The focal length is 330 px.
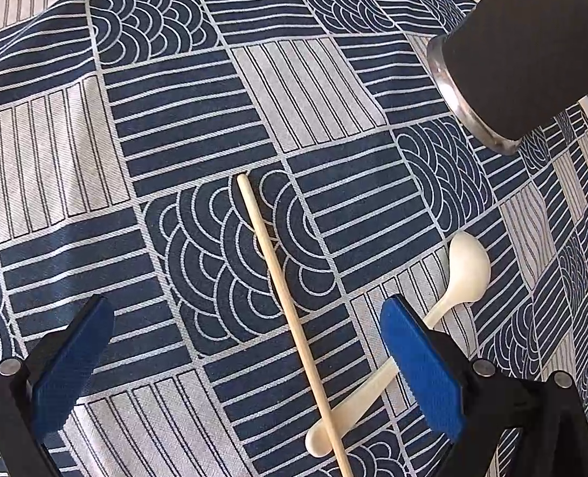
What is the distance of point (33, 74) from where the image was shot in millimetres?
121

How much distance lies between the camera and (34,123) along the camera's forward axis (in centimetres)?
11.9

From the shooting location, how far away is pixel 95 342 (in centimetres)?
8.8

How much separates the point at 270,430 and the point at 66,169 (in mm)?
151

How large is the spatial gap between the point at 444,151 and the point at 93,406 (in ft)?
0.798

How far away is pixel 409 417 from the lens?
0.515 feet

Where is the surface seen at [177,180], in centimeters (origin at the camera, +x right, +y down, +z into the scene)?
(-5.2, -2.6, 14.1)

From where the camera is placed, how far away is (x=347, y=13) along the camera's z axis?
20.4 cm

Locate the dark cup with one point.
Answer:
(531,47)

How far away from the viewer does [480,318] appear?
18.6cm

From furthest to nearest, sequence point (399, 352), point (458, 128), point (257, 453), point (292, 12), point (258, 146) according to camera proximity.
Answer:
1. point (458, 128)
2. point (292, 12)
3. point (258, 146)
4. point (257, 453)
5. point (399, 352)

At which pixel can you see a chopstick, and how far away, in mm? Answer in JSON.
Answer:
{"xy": [300, 344], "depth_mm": 140}

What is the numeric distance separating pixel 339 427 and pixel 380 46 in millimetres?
239

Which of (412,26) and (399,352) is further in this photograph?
(412,26)

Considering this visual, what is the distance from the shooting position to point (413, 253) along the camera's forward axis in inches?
6.92

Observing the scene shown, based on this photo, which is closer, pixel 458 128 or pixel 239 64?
pixel 239 64

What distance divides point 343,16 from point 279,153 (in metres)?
0.133

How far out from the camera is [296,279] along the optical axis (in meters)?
0.150

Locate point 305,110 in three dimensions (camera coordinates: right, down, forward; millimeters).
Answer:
(7, -69, 171)

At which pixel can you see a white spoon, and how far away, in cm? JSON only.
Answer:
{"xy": [470, 271], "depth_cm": 17.0}

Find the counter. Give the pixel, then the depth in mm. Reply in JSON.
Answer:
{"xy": [41, 155], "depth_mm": 119}
